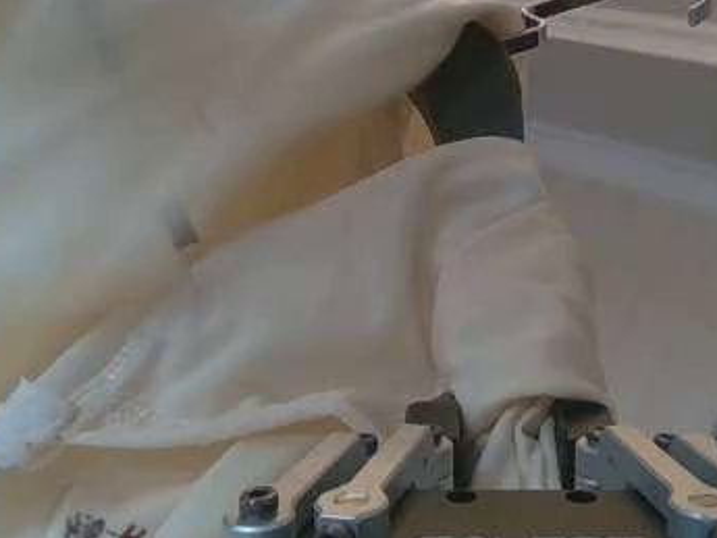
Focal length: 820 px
[request] depth from camera for the surface at column 670, row 285
No need to be exact. Tell me briefly.
[reply] Its depth is about 12ft.
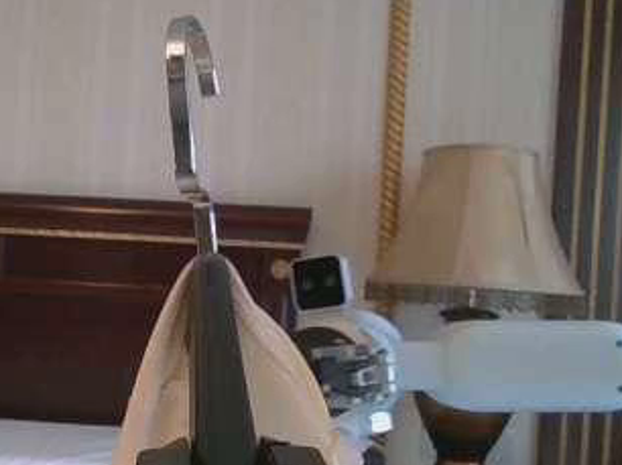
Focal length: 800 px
[request] depth from camera for the surface at column 340, row 352
No need to be exact. Tell me briefly.
[reply] Its depth is about 2ft.
